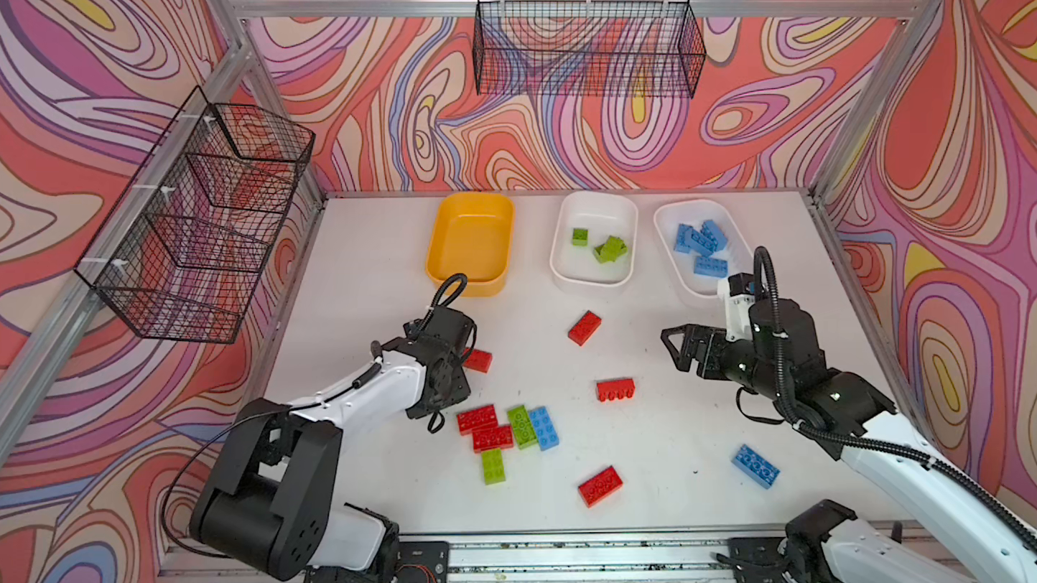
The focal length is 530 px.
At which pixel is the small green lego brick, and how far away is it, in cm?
(615, 248), 108.9 cm
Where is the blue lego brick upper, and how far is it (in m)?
(686, 238), 1.114 m
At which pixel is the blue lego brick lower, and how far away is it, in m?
(707, 243), 1.116 m
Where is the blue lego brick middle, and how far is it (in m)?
(708, 267), 1.085 m
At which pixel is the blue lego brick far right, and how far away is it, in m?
(755, 467), 0.825 m
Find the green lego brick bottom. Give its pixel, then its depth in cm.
(493, 461), 83.3 cm
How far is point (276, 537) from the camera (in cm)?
42.1
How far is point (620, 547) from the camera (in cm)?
77.7
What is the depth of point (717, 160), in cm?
123.5
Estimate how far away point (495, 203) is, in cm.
114.6
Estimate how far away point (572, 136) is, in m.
1.183
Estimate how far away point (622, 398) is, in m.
0.914
